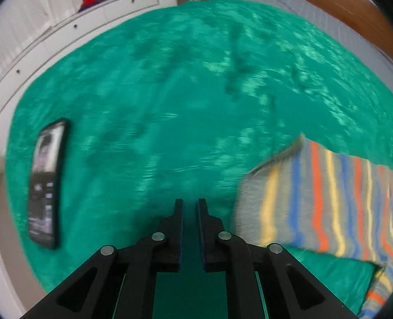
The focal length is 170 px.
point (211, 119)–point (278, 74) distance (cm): 14.8
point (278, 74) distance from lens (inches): 8.0
